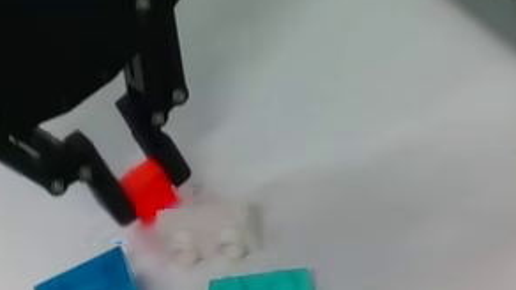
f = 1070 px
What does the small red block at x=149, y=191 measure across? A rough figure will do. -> 15mm.
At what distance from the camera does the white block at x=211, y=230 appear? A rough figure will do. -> 353mm.
